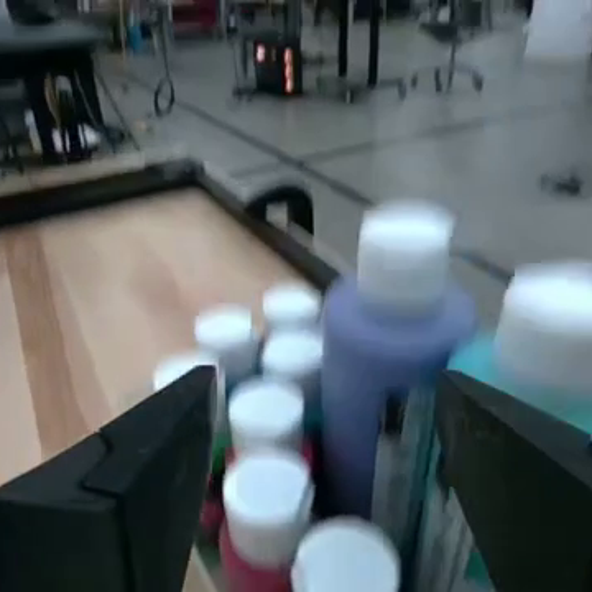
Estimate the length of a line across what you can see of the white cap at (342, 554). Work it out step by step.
Physical size ~ 2.7 cm
Opposite edges: (296, 554), (397, 554)
Size in the image = 397 - 296 = 101 px
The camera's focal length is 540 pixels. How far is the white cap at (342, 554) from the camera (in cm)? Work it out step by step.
Depth = focal length * physical size / size in the image = 540 * 2.7 / 101 = 14.4 cm
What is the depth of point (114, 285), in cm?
46.8
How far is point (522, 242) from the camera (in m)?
2.413
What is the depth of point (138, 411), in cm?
8.3
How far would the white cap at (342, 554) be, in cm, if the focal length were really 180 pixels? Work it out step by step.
Depth = focal length * physical size / size in the image = 180 * 2.7 / 101 = 4.8 cm
